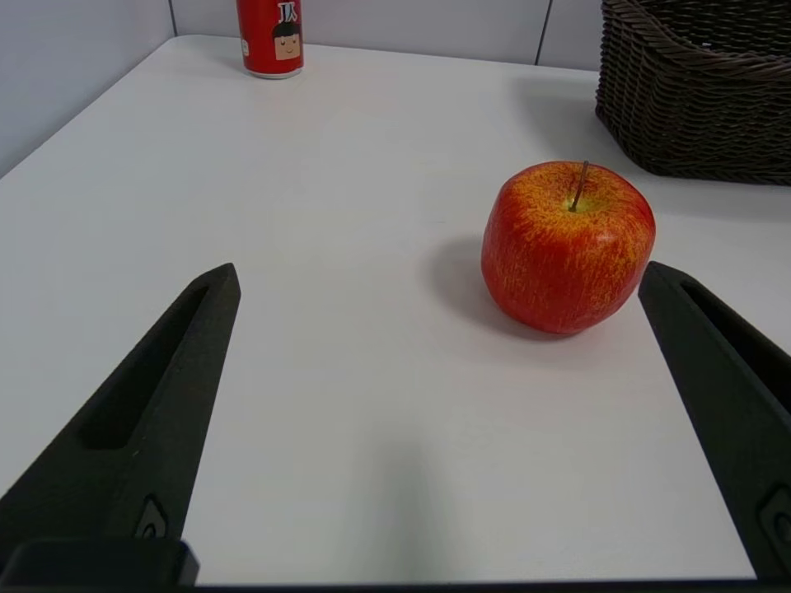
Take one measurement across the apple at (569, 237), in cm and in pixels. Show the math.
Real size ≈ 8.3 cm
Edge pixels: (534, 329), (597, 164)
Size in pixels = √((597 − 534)² + (329 − 164)²) = 177 px
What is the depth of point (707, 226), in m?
0.354
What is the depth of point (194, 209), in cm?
32.2
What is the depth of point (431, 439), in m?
0.212
